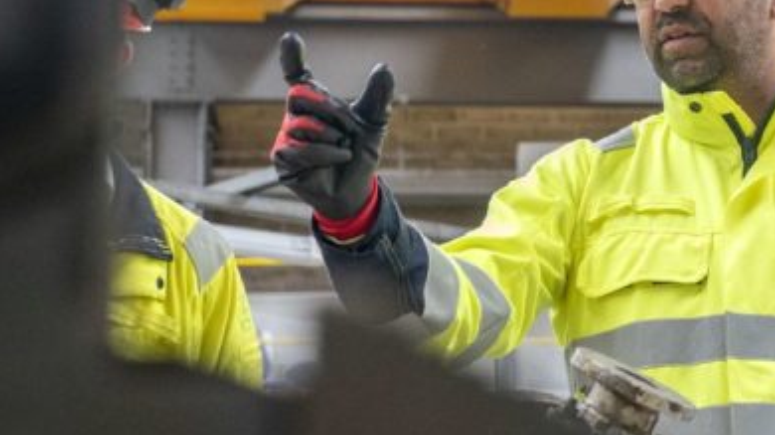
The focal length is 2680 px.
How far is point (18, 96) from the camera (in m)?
1.46
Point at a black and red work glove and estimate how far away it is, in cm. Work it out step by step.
Pixel: (330, 144)
Edge pixels: (297, 34), (346, 235)
Span in the image = sqrt((346 - 297)^2 + (235 - 34)^2) = 207 px
Real span ≈ 23.0 cm
Distance = focal length * real span / span in the image = 2680 * 23.0 / 207 = 297.8 cm
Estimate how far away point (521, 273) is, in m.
3.15
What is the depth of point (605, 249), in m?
3.20
